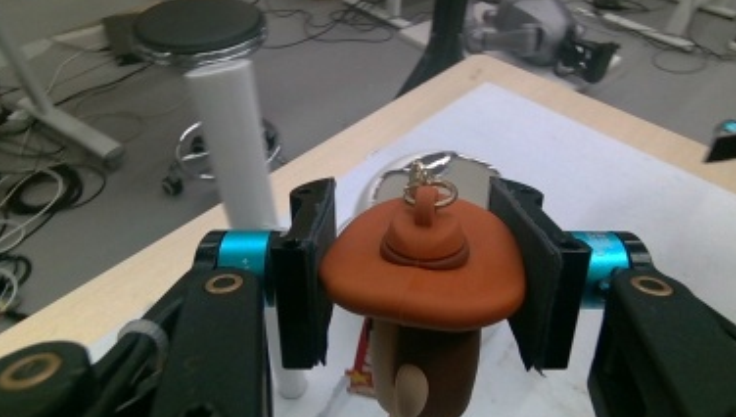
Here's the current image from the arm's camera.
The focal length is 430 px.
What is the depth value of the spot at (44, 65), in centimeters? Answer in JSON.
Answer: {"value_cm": 184}
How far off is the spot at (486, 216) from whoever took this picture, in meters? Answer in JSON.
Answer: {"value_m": 0.10}
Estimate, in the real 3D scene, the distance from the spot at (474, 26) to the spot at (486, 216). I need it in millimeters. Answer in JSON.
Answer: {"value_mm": 2265}
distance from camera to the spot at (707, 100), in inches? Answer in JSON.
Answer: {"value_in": 74}
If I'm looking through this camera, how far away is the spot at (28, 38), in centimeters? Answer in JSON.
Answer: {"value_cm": 142}
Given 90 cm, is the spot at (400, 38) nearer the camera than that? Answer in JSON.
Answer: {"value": false}
